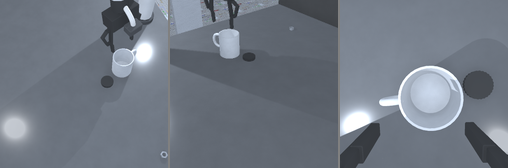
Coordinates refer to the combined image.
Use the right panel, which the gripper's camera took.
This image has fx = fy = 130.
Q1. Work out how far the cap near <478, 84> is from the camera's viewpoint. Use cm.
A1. 23.3 centimeters

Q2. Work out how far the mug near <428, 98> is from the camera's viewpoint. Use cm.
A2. 24.4 centimeters

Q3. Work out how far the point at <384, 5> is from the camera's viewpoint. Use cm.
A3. 25.1 centimeters

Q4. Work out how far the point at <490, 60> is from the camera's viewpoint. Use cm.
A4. 24.3 centimeters

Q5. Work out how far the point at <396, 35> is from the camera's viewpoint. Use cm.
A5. 25.0 centimeters

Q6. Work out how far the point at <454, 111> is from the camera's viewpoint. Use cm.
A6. 17.2 centimeters

